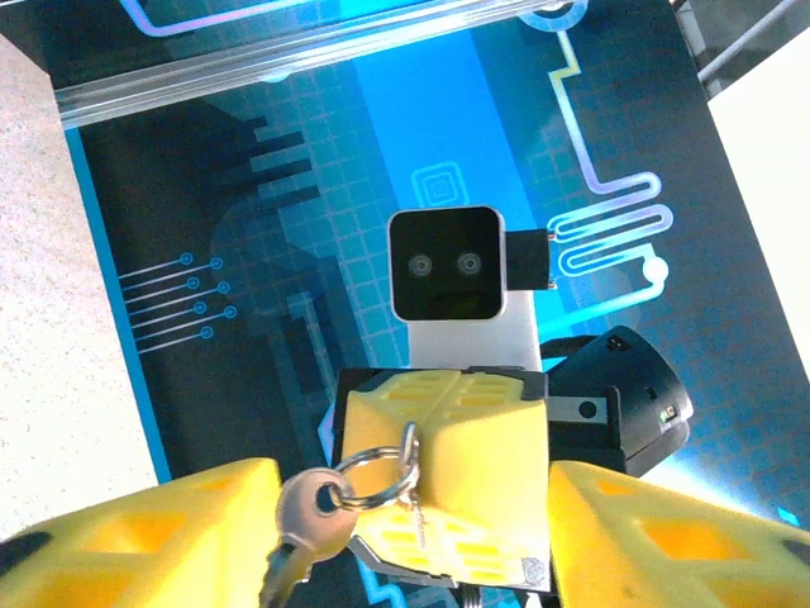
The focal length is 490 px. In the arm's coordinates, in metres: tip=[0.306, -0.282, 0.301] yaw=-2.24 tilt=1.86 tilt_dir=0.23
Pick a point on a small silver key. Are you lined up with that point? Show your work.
Small silver key: pixel (308, 516)
Going straight down, the gripper lands at: (411, 484)
Gap right in the image ≈ -0.002 m
Gap up in the image ≈ -0.001 m
Image right, in the arm's axes = (cos(yaw), sin(yaw)) = (cos(-2.24), sin(-2.24)) = (-0.620, -0.784)
Image up, in the arm's axes = (-sin(yaw), cos(yaw)) = (0.784, -0.620)
Move = gap right × image right + gap up × image up = -0.002 × (-0.620, -0.784) + (-0.001) × (0.784, -0.620) = (0.000, 0.002) m
Goal = tip + move = (0.306, -0.282) + (0.000, 0.002) = (0.306, -0.280) m
Distance to move = √(0.000² + 0.002²) = 0.002 m
Lined up (within 0.02 m)? 0.002 < 0.02, so yes
